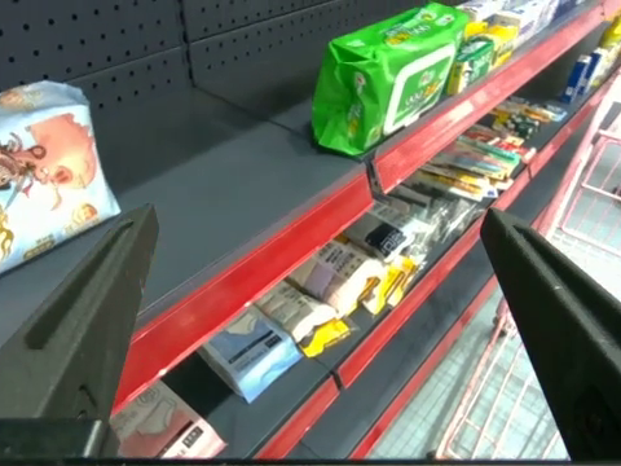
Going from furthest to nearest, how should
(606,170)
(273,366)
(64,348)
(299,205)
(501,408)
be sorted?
(606,170), (501,408), (273,366), (299,205), (64,348)

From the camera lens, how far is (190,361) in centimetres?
71.1

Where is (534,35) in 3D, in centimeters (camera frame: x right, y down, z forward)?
(38.7, -34.1, 75.6)

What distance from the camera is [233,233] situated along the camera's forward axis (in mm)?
347

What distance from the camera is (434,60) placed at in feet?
1.439

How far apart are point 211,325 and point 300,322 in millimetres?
416

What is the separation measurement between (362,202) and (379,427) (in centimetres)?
76.7

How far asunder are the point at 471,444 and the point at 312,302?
0.660 metres

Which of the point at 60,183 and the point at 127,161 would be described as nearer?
the point at 60,183

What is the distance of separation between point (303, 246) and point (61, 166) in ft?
0.673

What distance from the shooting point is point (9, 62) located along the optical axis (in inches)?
16.75

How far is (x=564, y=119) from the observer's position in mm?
1358

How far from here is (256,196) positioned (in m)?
0.388

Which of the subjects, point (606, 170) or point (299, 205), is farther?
point (606, 170)

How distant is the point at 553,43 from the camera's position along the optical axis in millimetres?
778

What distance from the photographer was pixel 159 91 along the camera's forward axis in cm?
55.8

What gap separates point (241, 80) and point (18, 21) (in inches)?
10.65

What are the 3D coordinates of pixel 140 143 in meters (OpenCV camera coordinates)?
(-0.192, -0.101, 0.467)

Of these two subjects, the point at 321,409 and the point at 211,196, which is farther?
the point at 321,409

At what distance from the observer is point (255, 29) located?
0.641 m

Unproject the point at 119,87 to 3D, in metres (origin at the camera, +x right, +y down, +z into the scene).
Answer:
(-0.238, -0.181, 0.516)

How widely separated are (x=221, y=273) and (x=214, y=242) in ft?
0.095

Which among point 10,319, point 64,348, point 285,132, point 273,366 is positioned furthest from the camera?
point 273,366
